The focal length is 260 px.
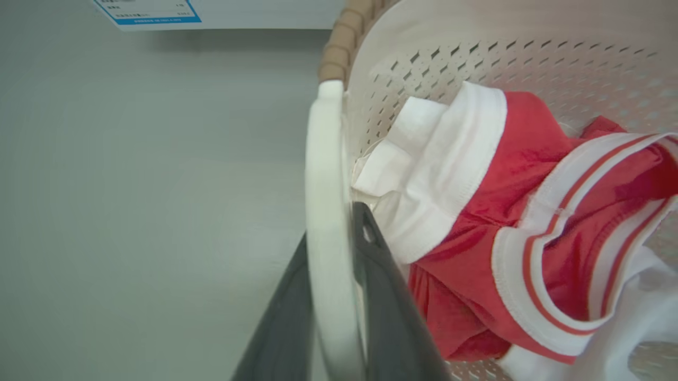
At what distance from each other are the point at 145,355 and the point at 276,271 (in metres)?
0.130

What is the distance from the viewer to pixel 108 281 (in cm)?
21.7

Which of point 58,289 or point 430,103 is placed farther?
point 58,289

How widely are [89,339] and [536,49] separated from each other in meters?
0.415

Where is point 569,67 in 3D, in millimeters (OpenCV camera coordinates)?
(164, -97, 176)

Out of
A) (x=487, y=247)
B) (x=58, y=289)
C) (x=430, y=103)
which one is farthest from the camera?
(x=58, y=289)

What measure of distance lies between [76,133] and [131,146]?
5.5 centimetres

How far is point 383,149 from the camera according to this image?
18.5cm

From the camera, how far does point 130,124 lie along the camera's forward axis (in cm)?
23.3

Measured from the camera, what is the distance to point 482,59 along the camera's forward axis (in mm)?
173

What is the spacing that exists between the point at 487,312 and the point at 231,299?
196mm

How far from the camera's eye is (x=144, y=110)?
236 millimetres

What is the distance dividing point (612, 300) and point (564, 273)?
0.023 metres

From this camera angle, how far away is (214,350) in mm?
218

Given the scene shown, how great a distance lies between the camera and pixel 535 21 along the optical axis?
5.95 inches

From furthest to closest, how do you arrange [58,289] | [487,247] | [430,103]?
[58,289] → [430,103] → [487,247]

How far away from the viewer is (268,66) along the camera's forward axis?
0.819 feet

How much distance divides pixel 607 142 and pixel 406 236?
0.128 m

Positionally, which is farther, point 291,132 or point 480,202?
point 291,132

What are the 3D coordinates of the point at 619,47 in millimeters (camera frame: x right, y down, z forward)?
(183, -102, 155)

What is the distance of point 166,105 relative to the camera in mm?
238

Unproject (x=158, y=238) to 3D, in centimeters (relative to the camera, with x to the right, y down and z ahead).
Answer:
(-16.0, 3.2, 22.5)

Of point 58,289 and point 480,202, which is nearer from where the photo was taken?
point 480,202
